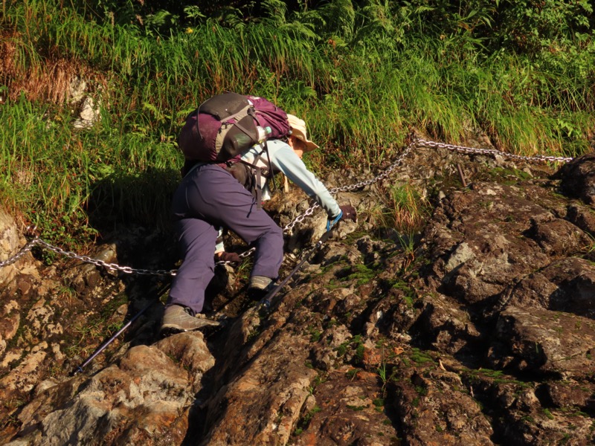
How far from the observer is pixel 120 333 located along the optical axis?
585 cm

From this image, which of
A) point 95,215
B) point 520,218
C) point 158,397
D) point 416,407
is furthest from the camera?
point 95,215

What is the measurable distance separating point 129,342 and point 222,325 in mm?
935

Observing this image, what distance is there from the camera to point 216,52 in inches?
317

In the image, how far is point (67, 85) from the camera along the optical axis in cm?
779

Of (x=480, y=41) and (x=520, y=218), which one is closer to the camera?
(x=520, y=218)

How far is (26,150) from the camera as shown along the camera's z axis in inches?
268

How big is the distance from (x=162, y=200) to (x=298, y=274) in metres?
1.93

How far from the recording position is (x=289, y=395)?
379 cm

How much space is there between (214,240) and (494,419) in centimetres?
289

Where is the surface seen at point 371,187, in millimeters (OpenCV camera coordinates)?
(811, -387, 7293)

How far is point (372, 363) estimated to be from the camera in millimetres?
4129

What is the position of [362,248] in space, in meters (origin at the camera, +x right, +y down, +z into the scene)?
(0.58, 0.23, 5.93)

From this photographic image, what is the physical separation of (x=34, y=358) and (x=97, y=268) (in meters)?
1.09

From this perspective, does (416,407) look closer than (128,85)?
Yes

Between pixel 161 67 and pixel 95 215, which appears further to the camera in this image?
pixel 161 67

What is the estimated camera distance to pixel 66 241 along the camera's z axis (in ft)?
21.4

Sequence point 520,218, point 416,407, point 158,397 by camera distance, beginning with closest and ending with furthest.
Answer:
1. point 416,407
2. point 158,397
3. point 520,218

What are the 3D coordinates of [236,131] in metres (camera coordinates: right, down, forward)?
(-0.51, -0.76, 5.49)

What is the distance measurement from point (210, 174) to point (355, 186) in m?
2.16

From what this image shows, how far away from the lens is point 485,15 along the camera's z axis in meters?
9.02

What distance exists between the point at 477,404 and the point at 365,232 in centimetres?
315

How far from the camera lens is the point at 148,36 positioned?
28.8ft
